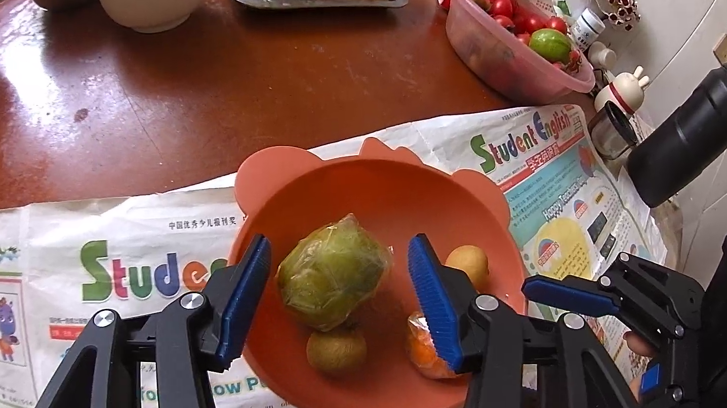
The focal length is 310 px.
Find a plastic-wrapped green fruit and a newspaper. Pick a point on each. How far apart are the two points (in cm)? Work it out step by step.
Plastic-wrapped green fruit: pixel (333, 269), depth: about 11.3 cm
Newspaper: pixel (564, 222), depth: about 21.9 cm
Offset across the image: about 20.1 cm
Depth offset = 21.9 - 11.3 = 10.6 cm
Straight-line distance = sqrt(offset across the image^2 + depth offset^2) = sqrt(20.1^2 + 10.6^2) = 22.7 cm
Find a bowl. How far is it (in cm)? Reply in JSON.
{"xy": [148, 9], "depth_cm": 18.4}
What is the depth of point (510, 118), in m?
0.252
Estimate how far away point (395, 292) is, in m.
0.154
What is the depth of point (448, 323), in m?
0.073
